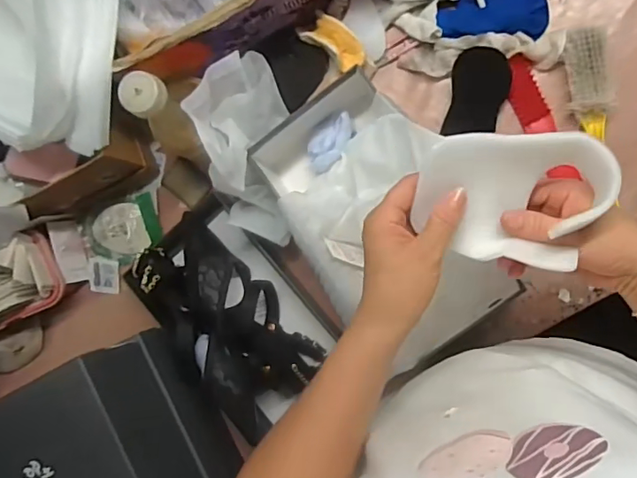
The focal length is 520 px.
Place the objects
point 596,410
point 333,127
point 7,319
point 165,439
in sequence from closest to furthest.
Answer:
point 596,410
point 165,439
point 333,127
point 7,319

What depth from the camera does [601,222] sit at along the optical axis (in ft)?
1.181

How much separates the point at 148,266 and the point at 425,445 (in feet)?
1.326

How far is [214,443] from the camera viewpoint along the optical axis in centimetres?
62.4

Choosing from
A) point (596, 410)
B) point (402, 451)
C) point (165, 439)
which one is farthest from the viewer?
point (165, 439)

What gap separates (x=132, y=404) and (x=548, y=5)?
63.6 centimetres

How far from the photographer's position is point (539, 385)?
350mm

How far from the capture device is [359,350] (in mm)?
373

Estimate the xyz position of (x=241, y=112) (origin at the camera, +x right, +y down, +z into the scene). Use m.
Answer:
(-0.081, -0.138, 0.593)

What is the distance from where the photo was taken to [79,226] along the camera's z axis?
71.2 cm

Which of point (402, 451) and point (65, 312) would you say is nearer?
point (402, 451)

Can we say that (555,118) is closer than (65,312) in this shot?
Yes

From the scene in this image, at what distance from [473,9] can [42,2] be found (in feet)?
1.447

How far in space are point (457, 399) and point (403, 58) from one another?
0.410 meters

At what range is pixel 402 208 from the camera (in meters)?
0.388

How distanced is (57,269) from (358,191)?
0.398 meters

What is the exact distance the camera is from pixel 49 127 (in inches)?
21.94

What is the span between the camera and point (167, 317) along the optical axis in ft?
2.076

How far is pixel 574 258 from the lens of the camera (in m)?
0.361

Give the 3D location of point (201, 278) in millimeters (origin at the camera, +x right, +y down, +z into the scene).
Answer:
(-130, 47, 615)

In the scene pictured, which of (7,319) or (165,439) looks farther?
(7,319)

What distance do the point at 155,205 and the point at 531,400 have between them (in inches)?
20.85

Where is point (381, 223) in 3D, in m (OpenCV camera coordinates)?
(0.049, -0.011, 0.386)
